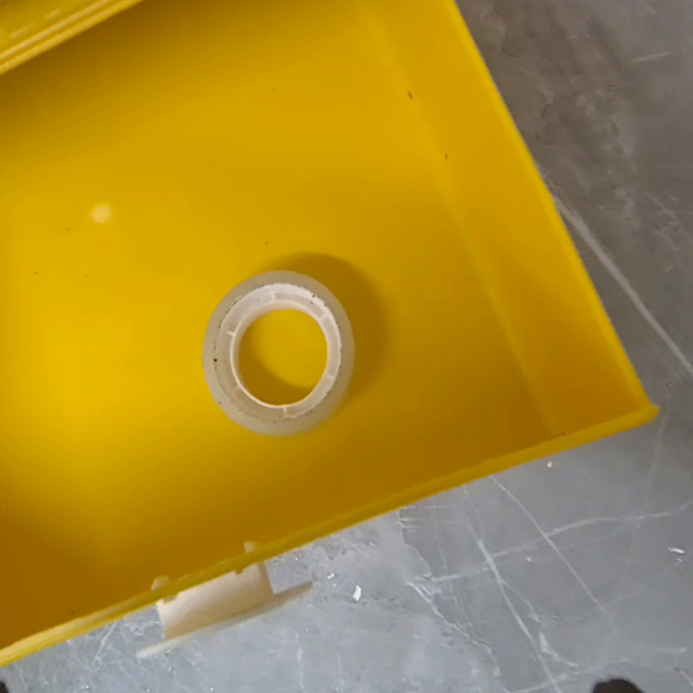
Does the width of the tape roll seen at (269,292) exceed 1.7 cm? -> Yes
